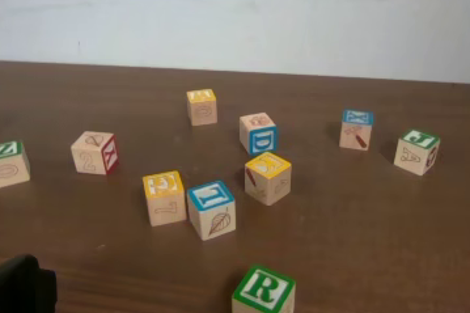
**Question:** Give me the width of the cube @ (210, 197), please. [centimeters] Answer in a sentence.
**Answer:** The cube @ (210, 197) has a width of 3.6 cm.

**Question:** What depth would a depth sensor at the camera report for the cube @ (210, 197)? [centimeters] Answer in a sentence.
**Answer:** The depth of the cube @ (210, 197) is 33.6 cm.

